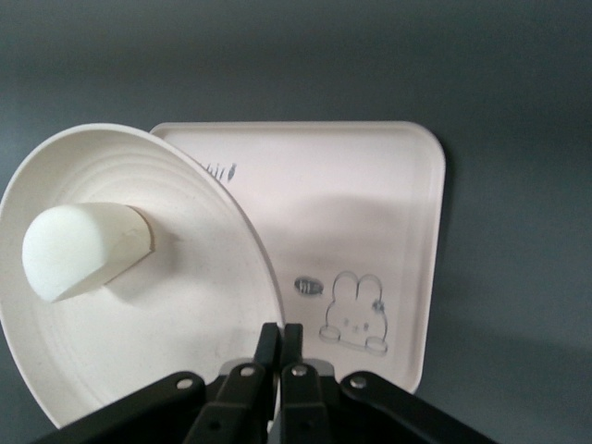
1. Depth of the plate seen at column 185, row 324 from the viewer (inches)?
Somewhere near 8.0in.
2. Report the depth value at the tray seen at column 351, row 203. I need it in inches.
11.4in.
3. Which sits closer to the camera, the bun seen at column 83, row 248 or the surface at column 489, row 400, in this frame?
The bun seen at column 83, row 248 is nearer the lens.
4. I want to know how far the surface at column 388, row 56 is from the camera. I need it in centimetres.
Roughly 27.5cm from the viewpoint.
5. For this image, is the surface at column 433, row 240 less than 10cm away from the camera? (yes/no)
No
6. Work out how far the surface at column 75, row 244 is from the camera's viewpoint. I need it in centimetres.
Close to 16.7cm.
